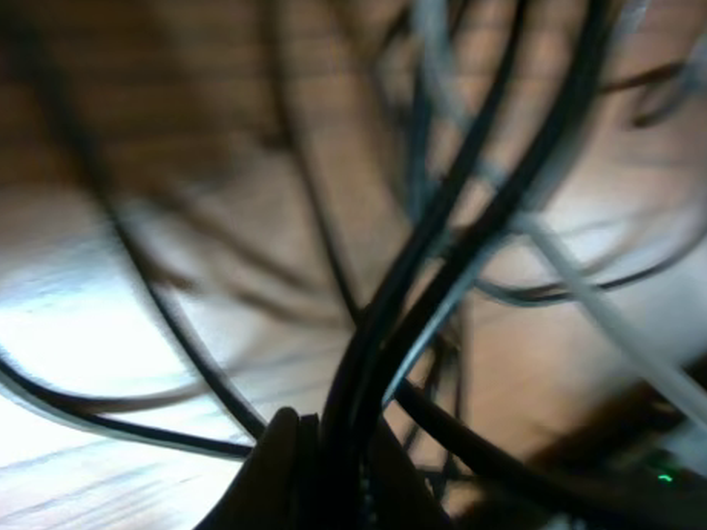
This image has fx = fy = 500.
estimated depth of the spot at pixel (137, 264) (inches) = 4.8
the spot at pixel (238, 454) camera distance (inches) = 6.4
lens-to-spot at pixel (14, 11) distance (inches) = 3.6
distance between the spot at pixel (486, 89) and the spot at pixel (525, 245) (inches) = 2.7
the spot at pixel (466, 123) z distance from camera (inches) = 6.5
